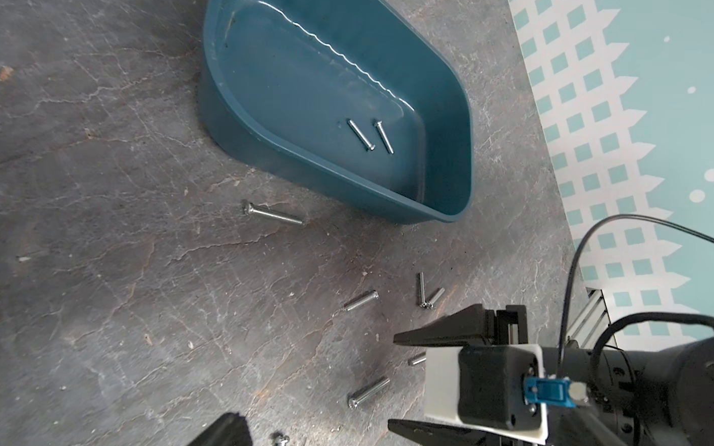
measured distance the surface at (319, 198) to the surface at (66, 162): 15.2cm.
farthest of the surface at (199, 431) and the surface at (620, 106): The surface at (620, 106).
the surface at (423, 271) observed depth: 34.8cm.
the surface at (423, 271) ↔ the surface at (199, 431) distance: 22.7cm.
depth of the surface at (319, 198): 29.1cm.
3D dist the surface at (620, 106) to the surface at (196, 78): 70.5cm.
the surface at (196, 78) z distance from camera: 25.4cm.
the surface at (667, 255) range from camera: 56.4cm.
